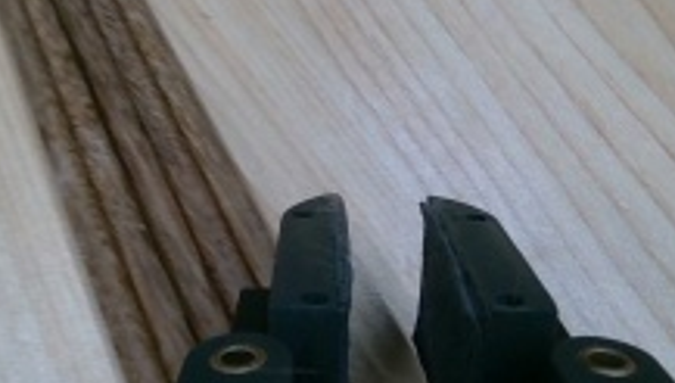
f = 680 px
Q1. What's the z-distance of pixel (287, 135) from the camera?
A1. 13.5 cm or so.

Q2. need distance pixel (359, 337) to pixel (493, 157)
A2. Straight line: 4.7 cm.

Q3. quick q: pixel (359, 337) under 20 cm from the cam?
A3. yes

